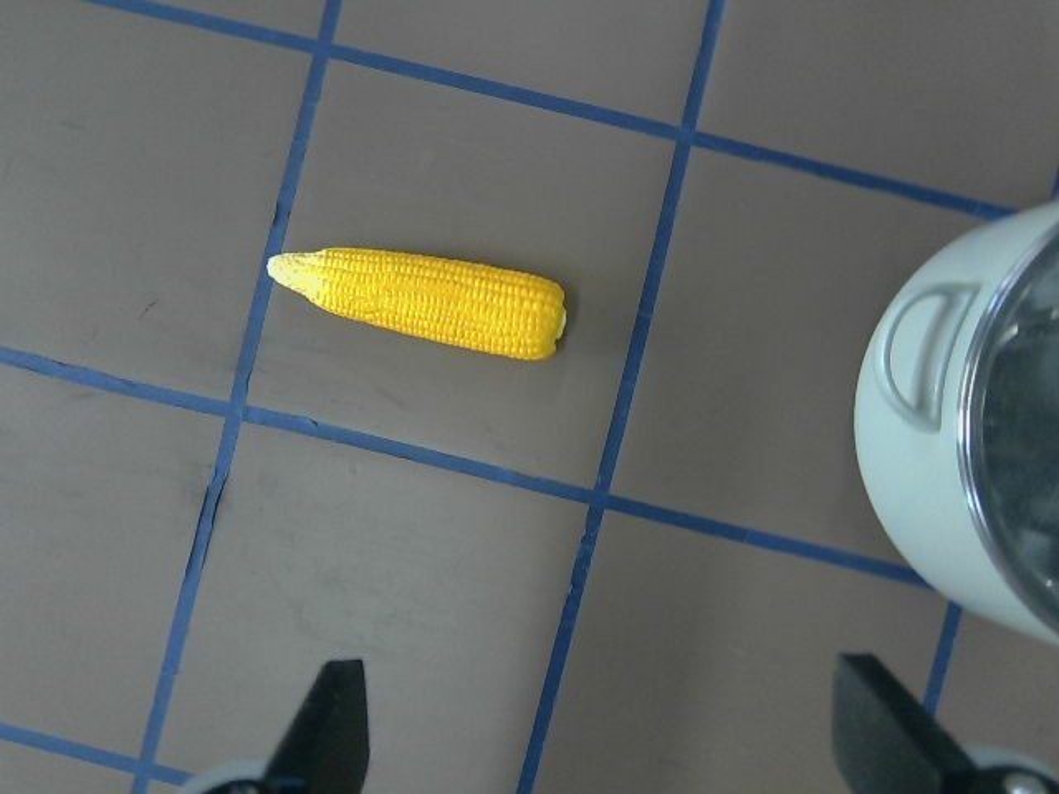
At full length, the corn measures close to 18.3 cm.
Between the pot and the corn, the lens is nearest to the pot.
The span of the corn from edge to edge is 4.7 cm.
